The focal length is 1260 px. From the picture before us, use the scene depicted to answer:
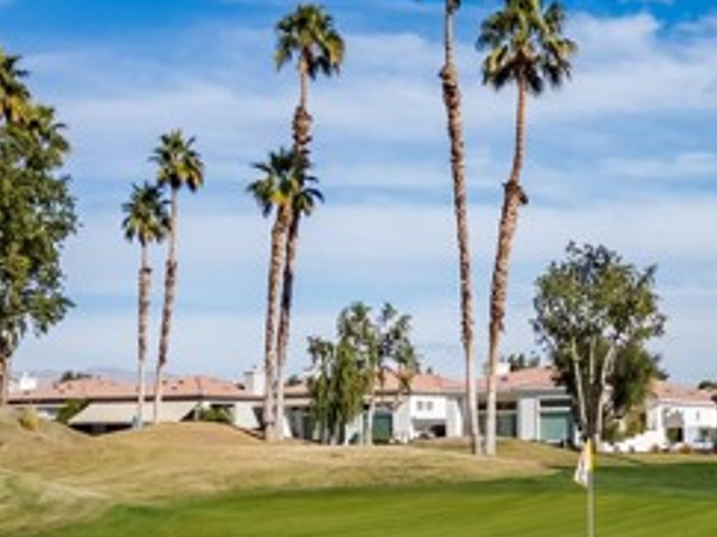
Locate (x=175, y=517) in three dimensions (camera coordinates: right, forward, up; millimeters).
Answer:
(-4827, 35025, -6734)

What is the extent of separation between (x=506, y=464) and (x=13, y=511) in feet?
72.3

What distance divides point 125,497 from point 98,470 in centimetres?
1039

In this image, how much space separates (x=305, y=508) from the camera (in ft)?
126

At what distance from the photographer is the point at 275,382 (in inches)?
2846

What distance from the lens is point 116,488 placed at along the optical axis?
46931mm

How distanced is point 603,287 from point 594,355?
4772 mm

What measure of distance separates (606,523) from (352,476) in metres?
18.3

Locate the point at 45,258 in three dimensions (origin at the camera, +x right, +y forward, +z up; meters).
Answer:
(-18.21, 80.02, 0.46)

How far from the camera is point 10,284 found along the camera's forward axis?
79219 mm

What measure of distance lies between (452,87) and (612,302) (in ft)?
60.0

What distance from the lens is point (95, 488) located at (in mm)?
47127

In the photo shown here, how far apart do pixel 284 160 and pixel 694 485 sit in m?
35.9

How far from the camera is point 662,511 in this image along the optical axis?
32.2 metres

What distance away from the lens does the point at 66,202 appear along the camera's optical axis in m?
81.5

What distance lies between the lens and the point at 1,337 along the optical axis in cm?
8209

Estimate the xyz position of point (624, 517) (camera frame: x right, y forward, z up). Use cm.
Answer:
(674, 3147, -637)

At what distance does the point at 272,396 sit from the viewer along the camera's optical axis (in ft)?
237
